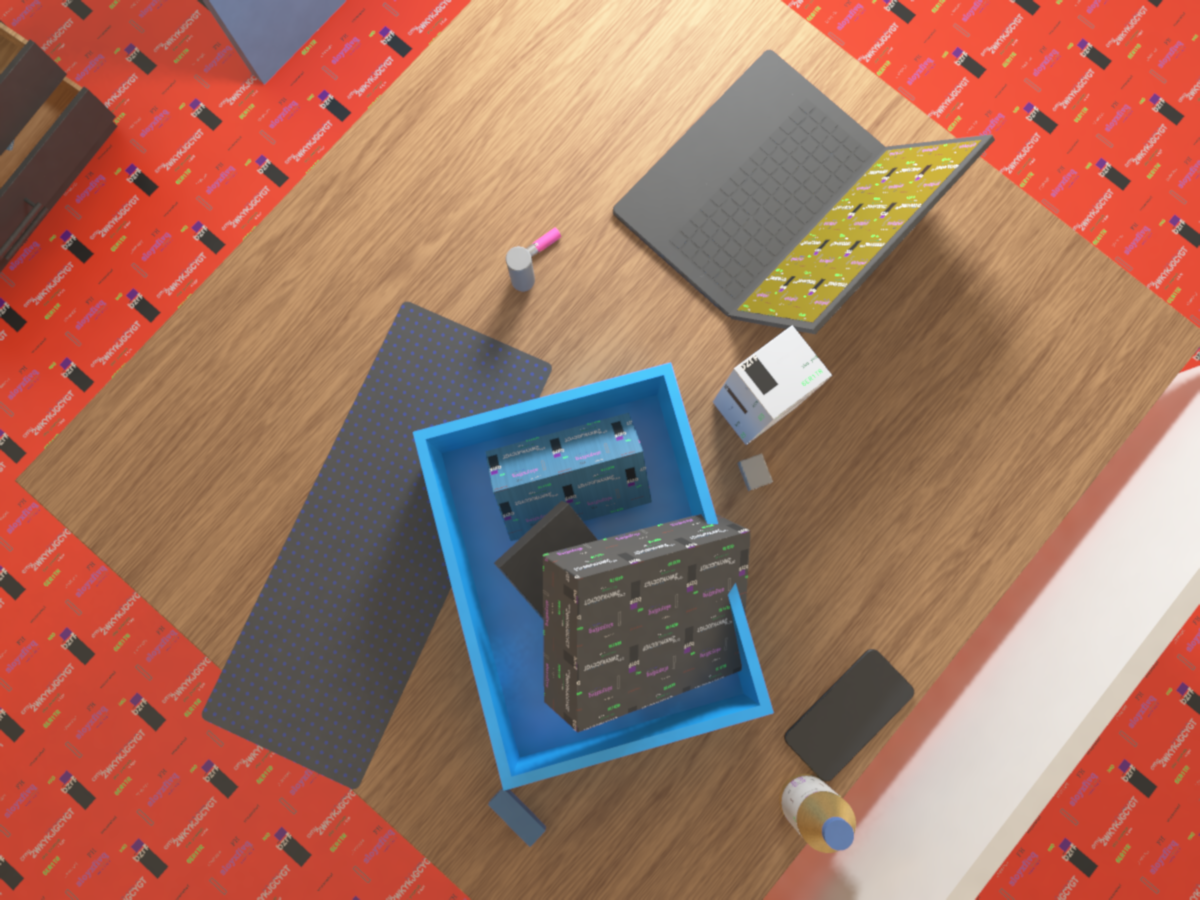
Give an estimate of the distance between the phone at (849, 715) and the block at (517, 816). Report lengths in cm.
=> 40.8 cm
What's the spatial distance between the laptop at (786, 199) and the bottle at (818, 813) in cm?
=> 73.4 cm
At what distance from the camera does the laptop at (786, 199) appear in cm?
=> 124.1 cm
How far is the block at (517, 816) from where the picture was taken in cm?
=> 112.6 cm
Looking at this photo, is the spot at (827, 372) or the spot at (145, 899) farther from where the picture was taken?
=> the spot at (145, 899)
From the spot at (538, 683), how far is the spot at (145, 899) in cm?
=> 126.2 cm
So how far away from us is the bottle at (818, 813) in this picture in cm?
=> 102.1 cm
Would you say the phone at (849, 715) is behind the spot at (145, 309), depth-wise, from the camera's view? Yes or no?
=> no
